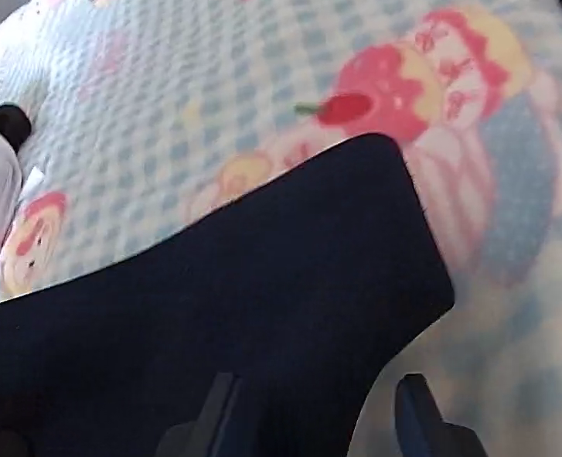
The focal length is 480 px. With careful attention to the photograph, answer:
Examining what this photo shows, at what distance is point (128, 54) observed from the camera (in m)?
0.53

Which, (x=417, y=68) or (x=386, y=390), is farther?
(x=417, y=68)

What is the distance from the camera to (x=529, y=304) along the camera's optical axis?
139 mm

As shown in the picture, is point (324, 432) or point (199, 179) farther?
point (199, 179)

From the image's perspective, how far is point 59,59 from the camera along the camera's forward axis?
27.37 inches

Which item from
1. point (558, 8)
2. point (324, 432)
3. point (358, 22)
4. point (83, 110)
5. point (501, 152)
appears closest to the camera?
point (324, 432)

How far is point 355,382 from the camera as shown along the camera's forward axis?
0.15m

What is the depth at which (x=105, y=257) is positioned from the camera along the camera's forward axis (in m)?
0.31

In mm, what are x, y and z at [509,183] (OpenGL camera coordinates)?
(90, 19, -172)

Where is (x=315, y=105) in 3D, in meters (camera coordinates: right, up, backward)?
(0.020, 0.075, -0.281)

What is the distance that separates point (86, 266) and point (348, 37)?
0.798 ft

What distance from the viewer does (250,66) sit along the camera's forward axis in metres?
0.35

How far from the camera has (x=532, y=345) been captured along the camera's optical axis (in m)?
0.13

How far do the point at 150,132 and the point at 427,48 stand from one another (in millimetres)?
230

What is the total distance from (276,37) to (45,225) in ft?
0.87

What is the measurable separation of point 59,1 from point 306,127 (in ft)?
3.10

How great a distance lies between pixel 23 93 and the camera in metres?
0.74

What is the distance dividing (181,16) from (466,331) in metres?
0.48

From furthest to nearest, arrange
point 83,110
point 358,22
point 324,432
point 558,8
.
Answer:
point 83,110
point 358,22
point 558,8
point 324,432

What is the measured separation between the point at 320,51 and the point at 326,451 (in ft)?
0.85

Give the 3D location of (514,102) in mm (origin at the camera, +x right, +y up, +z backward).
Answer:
(100, 57, -184)

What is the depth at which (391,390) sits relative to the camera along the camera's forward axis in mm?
157

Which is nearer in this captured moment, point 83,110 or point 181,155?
point 181,155
